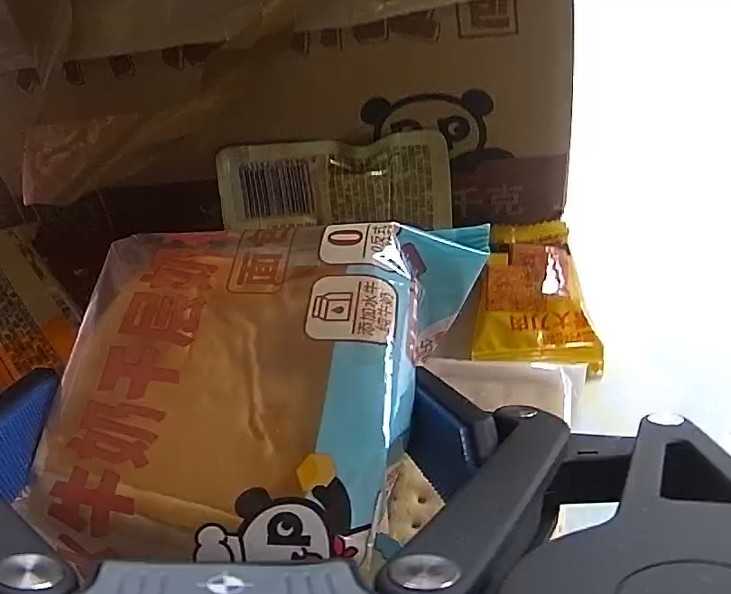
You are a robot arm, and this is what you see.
| far object the yellow packet @ (536, 308) vs pixel (593, 13) | pixel (593, 13) |
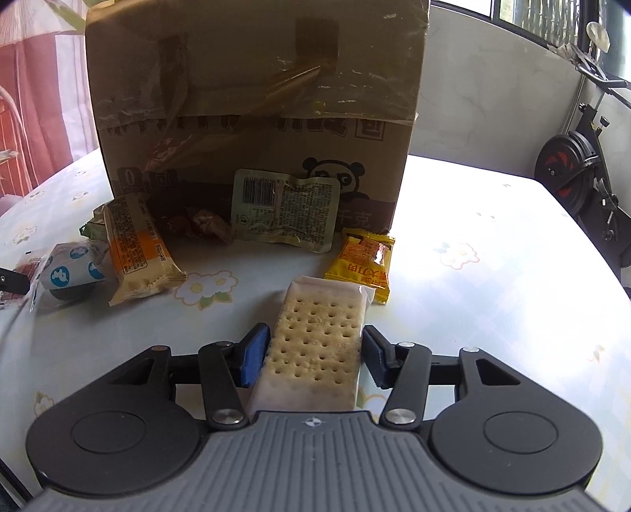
| far object the cracker pack @ (319, 347) vs pixel (176, 318) | pixel (176, 318) |
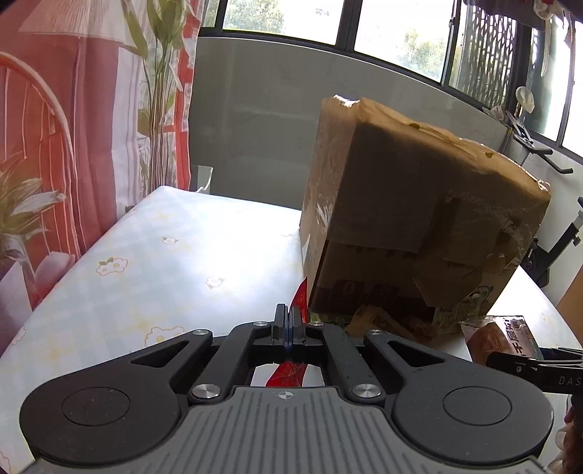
| far object pixel (255, 100) vs pixel (325, 252) | pixel (255, 100) |
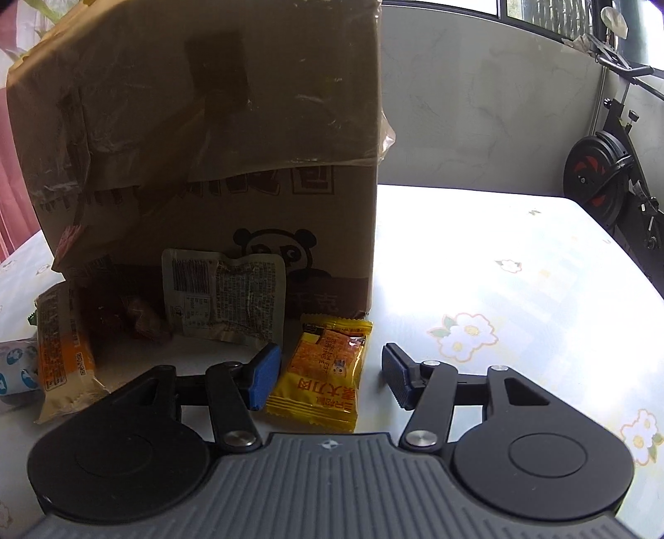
| far object pixel (249, 17) vs the yellow packet @ (323, 373) | the yellow packet @ (323, 373) |
